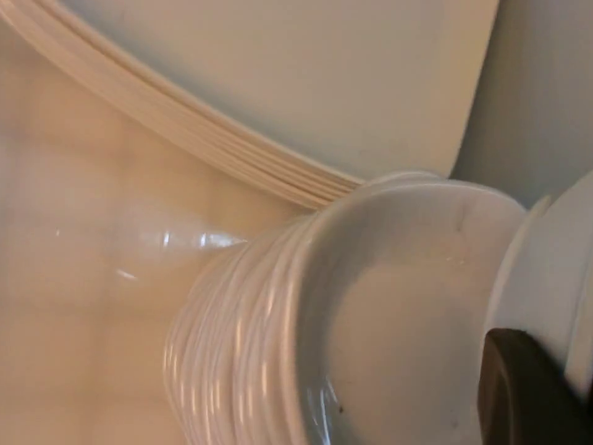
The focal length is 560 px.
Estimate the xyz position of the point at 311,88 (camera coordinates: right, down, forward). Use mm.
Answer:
(7, -61, 253)

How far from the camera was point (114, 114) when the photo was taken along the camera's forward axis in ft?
0.93

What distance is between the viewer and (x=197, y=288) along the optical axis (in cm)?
27.0

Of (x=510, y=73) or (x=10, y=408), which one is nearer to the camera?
(x=10, y=408)

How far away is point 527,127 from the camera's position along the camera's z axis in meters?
0.32

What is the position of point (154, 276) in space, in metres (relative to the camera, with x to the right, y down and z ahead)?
(-0.070, 0.027, 0.279)

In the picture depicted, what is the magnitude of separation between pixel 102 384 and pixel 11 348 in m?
0.04

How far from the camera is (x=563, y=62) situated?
30.3cm

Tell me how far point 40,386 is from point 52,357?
0.042 ft

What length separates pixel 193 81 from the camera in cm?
22.9

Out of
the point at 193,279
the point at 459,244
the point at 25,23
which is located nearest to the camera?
the point at 459,244

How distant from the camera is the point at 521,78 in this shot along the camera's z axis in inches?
12.80

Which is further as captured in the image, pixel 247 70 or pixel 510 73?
pixel 510 73

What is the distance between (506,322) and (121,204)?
0.674 ft

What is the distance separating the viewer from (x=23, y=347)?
248 mm

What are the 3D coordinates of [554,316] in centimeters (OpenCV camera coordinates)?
(5.0, 1.8, 10.7)

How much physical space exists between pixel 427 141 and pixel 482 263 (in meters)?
0.12

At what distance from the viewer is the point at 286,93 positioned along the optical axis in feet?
0.81

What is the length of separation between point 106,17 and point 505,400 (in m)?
0.19

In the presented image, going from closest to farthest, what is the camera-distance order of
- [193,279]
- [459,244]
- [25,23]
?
[459,244]
[25,23]
[193,279]

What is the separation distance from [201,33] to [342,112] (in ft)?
0.23

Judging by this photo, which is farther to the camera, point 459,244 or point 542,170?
point 542,170

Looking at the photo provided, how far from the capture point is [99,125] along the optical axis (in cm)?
28.0
